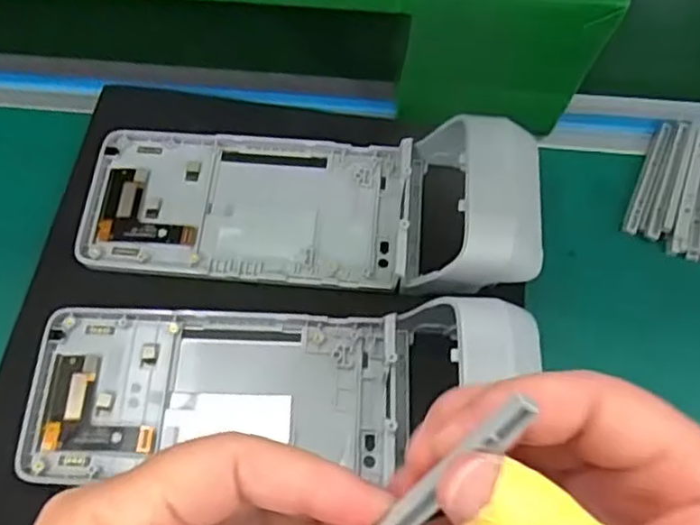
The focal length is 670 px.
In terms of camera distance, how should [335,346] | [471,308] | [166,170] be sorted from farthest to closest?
1. [166,170]
2. [335,346]
3. [471,308]

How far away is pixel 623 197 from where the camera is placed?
0.371 m

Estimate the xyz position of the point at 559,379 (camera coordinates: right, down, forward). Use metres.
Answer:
(0.051, 0.028, 0.165)

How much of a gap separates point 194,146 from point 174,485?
0.791 ft

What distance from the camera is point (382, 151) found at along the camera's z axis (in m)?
0.358

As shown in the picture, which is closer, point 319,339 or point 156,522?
point 156,522

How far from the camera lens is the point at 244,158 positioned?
36.6 centimetres

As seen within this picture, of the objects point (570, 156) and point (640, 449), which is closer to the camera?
point (640, 449)

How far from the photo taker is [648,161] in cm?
38.0

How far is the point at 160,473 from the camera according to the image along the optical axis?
156 millimetres

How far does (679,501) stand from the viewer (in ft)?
0.511

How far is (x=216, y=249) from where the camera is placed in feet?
1.099

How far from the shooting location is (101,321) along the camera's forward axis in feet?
1.044

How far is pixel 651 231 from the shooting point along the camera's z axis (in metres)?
0.358

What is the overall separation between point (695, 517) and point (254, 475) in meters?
0.100

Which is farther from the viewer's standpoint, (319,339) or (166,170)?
(166,170)

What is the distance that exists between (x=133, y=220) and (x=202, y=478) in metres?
0.210

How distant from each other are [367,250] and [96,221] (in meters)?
0.142

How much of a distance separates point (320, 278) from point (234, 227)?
0.177 feet

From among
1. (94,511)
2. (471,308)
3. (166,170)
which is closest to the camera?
(94,511)

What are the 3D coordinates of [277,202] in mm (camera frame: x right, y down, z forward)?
(-38, -32, 350)

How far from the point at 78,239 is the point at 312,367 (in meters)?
0.137

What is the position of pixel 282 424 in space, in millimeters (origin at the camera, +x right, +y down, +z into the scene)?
(-30, 72, 297)
